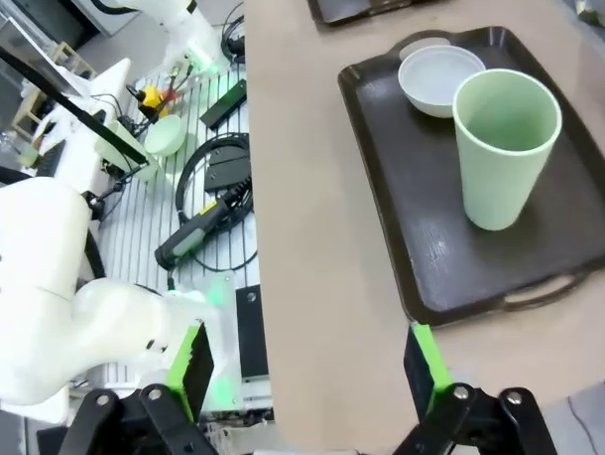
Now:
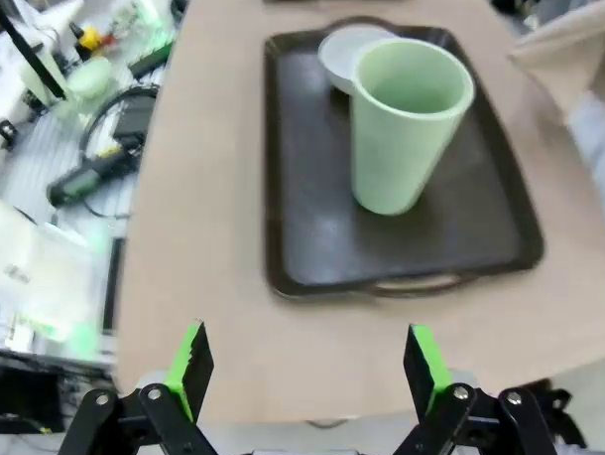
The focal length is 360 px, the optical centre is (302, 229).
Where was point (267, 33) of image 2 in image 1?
[338, 67]
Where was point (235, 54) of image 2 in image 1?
[312, 93]
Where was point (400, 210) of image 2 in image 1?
[509, 224]
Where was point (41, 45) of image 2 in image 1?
[101, 112]
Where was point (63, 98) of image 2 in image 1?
[147, 164]
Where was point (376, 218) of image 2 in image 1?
[490, 235]
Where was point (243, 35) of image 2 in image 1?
[313, 71]
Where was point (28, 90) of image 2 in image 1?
[103, 160]
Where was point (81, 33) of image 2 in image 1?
[142, 94]
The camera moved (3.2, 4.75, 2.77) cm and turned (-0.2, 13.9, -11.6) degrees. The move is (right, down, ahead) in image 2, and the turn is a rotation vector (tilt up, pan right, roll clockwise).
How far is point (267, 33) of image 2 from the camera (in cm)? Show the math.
Same point in image 1: (338, 67)
Lens distortion: too large to triangulate
Estimated depth ≈ 51.4 cm
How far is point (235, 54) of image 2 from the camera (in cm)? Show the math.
Same point in image 1: (312, 93)
Lens distortion: too large to triangulate
Estimated depth ≈ 49.7 cm
